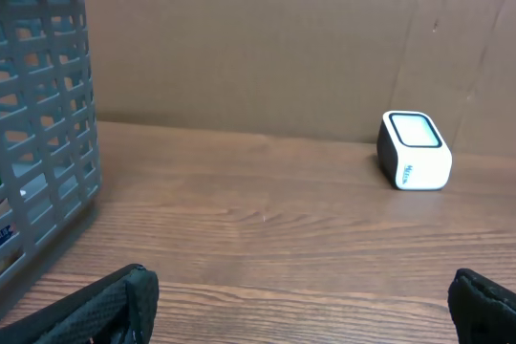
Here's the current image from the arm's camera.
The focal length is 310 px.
Operator: lateral offset of the grey basket located at [45, 133] from the gripper fingers?
(A) 20.2 cm left
(B) 20.2 cm right
Robot: A
Operator: How far forward until the jaws are level with the grey basket located at [45, 133]?
(A) 7.9 cm
(B) 16.2 cm
Robot: B
